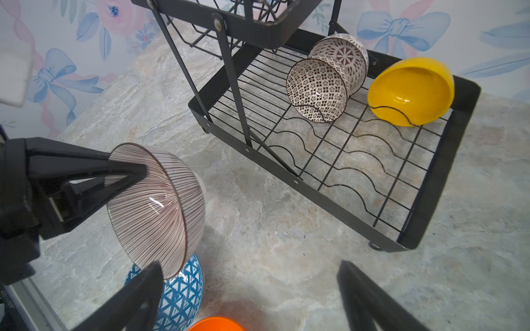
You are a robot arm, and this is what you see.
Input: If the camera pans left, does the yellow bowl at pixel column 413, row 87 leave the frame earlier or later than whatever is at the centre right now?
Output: earlier
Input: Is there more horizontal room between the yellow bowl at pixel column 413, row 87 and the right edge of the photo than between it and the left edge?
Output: no
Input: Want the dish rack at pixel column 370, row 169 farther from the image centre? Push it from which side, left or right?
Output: left
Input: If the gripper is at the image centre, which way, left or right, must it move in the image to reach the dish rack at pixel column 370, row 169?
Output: right
